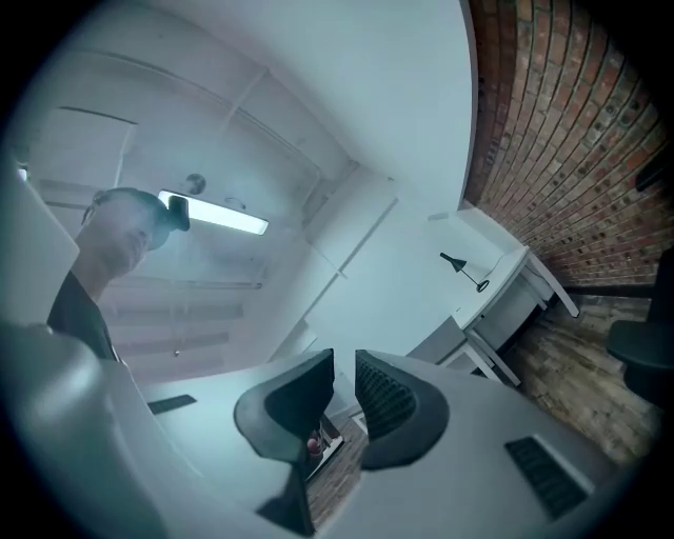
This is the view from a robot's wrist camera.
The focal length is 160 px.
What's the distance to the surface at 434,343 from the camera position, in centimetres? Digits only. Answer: 110.9
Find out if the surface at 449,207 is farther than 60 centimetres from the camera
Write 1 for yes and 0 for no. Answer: 1
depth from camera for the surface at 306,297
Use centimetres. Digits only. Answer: 221.9
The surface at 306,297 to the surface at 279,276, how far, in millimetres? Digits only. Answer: 704
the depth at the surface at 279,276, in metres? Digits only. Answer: 2.555
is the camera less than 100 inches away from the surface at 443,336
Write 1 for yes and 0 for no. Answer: 1
